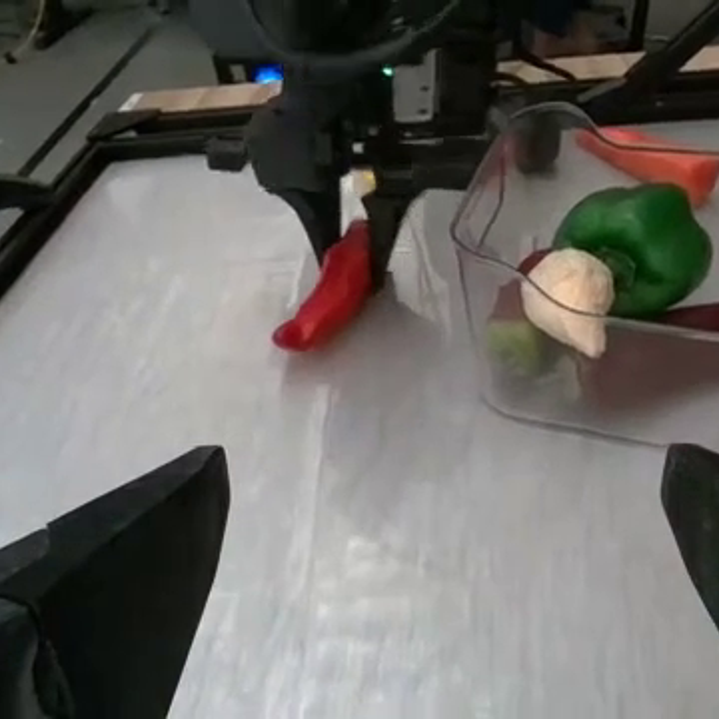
(1) If you want to line up with the chili @ (326,300), is it a left or a right move?
A: left
B: right
Solution: A
(2) Moving forward 60 cm along where it's aimed, does the hand stay short of the chili @ (326,300)?
A: Yes
B: No
Solution: B
